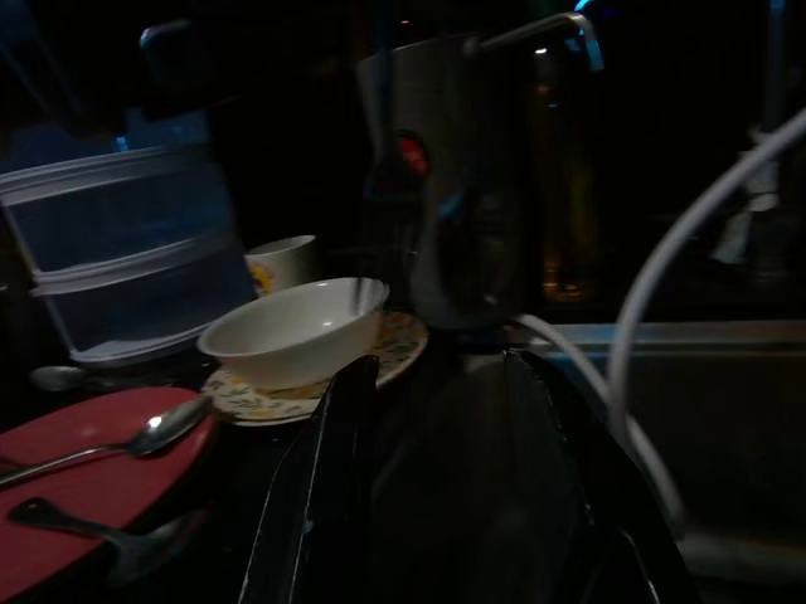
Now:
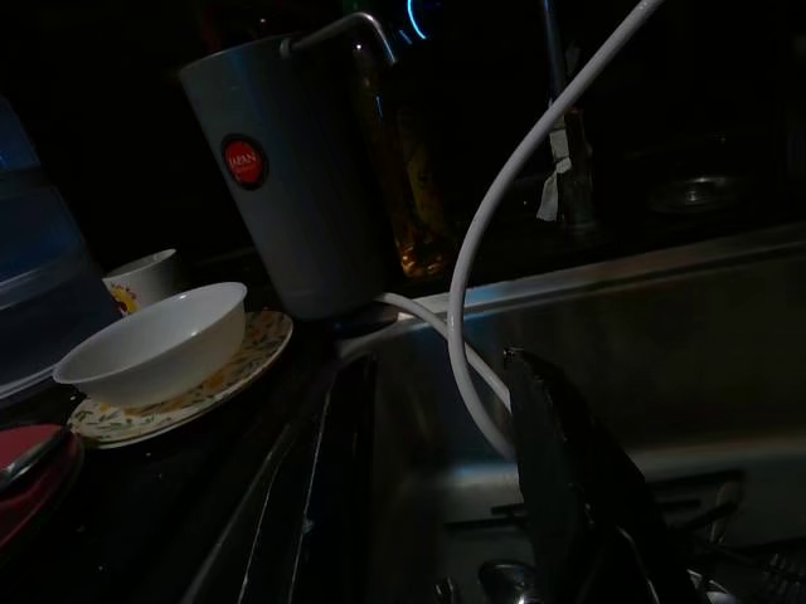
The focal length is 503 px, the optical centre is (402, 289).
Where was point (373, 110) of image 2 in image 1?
[546, 119]
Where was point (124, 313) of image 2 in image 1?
[258, 291]
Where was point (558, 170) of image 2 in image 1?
[754, 207]
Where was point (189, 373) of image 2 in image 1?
[323, 364]
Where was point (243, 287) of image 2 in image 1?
[385, 286]
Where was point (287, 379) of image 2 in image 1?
[414, 387]
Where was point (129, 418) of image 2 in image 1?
[258, 397]
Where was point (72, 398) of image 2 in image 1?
[204, 364]
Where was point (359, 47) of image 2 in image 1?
[543, 51]
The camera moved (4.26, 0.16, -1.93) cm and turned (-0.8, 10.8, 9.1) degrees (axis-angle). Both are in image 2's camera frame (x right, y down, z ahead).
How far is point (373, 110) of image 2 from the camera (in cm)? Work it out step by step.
Same point in image 1: (546, 119)
Lens distortion: small
With the camera's turn undone = (546, 119) rotated by (0.8, -10.8, -9.1) degrees = (420, 104)
Shift in x = 420 - 373 = 47 px
Pixels from centre = 420 - 402 = 18 px
Depth = (focal length * move right - pixels from centre * move ahead) / shift = (503 * 4.26 - 18 * (-1.93)) / 47 = (2142.78 - (-34.74)) / 47 = 2177.52 / 47 = 46.3 cm
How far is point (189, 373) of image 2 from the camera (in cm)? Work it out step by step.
Same point in image 1: (323, 364)
Lens distortion: small
With the camera's turn undone = (323, 364) rotated by (0.8, -10.8, -9.1) degrees = (236, 380)
Shift in x = 236 - 189 = 47 px
Pixels from centre = 236 - 402 = -166 px
Depth = (focal length * move right - pixels from centre * move ahead) / shift = (503 * 4.26 - (-166) * (-1.93)) / 47 = (2142.78 - 320.38) / 47 = 1822.4 / 47 = 38.8 cm
